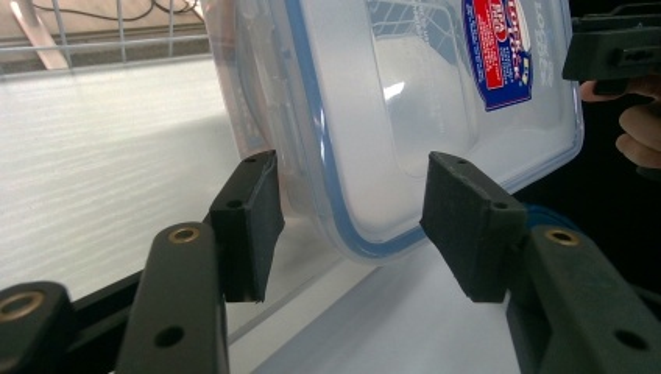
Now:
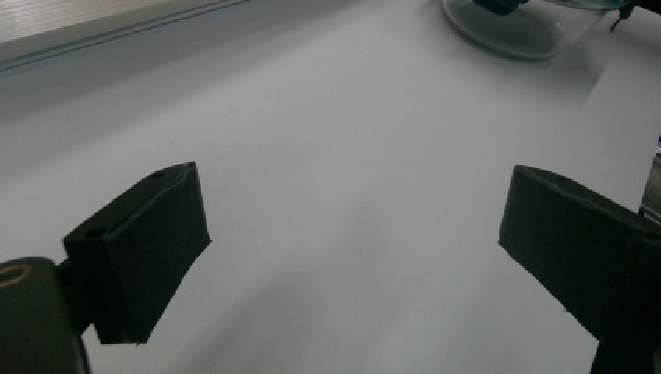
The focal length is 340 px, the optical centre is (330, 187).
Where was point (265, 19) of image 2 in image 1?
[345, 330]
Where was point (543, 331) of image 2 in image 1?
out of view
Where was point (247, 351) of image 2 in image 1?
out of view
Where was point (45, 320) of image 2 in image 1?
on the gripper
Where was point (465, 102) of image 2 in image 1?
out of view
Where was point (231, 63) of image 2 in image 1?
out of view
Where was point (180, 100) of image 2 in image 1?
out of view
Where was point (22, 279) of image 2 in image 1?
on the gripper
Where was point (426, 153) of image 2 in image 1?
out of view
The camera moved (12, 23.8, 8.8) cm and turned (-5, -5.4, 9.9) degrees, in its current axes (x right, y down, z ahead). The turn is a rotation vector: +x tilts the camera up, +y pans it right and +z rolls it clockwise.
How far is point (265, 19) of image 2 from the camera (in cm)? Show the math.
In image 1: (345, 330)
Lens distortion: small
Without the rotation = (345, 330) rotated by (5, 5.4, -9.9) degrees = (398, 291)
Parallax in y = 291 - 19 = 272 px
Pixels from centre = 291 - 187 = 104 px
Depth = (focal length * move down - pixels from centre * move ahead) / parallax = (340 * 23.8 - 104 * 8.8) / 272 = (8092 - 915.2) / 272 = 7176.8 / 272 = 26.4 cm
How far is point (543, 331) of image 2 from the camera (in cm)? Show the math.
In image 1: out of view, so can't triangulate
Depth: about 14.9 cm
